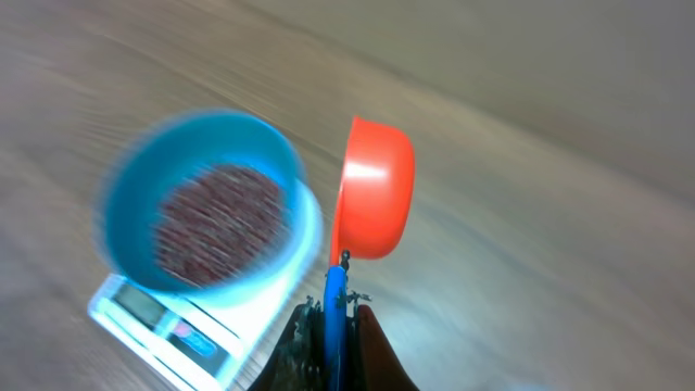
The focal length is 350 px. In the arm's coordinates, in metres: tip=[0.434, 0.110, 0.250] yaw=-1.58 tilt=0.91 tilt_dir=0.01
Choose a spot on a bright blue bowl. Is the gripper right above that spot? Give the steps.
Bright blue bowl: pixel (209, 137)
Spot straight below the gripper: (344, 323)
Gap right in the picture ~ -0.136 m
Gap up in the picture ~ 0.193 m
Picture right, in the arm's axes = (cos(yaw), sin(yaw)) = (cos(-1.58), sin(-1.58)) = (-0.009, -1.000)
Picture up, in the arm's axes = (-sin(yaw), cos(yaw)) = (1.000, -0.009)
Move = gap right * picture right + gap up * picture up = -0.136 * (-0.009, -1.000) + 0.193 * (1.000, -0.009) = (0.194, 0.134) m
New position = tip + move = (0.434, 0.110) + (0.194, 0.134) = (0.628, 0.244) m
Length of the move = sqrt(0.194**2 + 0.134**2) = 0.236 m
Lined up (within 0.02 m)? 0.236 >= 0.02, so no
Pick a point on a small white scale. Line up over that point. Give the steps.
Small white scale: pixel (193, 337)
Spot straight below the gripper: (344, 323)
Gap right in the picture ~ -0.140 m
Gap up in the picture ~ 0.019 m (measured in the arm's xy plane; from this camera angle, the point appears below the landing spot)
Picture right, in the arm's axes = (cos(yaw), sin(yaw)) = (cos(-1.58), sin(-1.58)) = (-0.009, -1.000)
Picture up, in the arm's axes = (-sin(yaw), cos(yaw)) = (1.000, -0.009)
Move = gap right * picture right + gap up * picture up = -0.140 * (-0.009, -1.000) + 0.019 * (1.000, -0.009) = (0.020, 0.140) m
New position = tip + move = (0.434, 0.110) + (0.020, 0.140) = (0.454, 0.250) m
Length of the move = sqrt(0.020**2 + 0.140**2) = 0.141 m
Lined up before moving (within 0.02 m)? 0.141 >= 0.02, so no
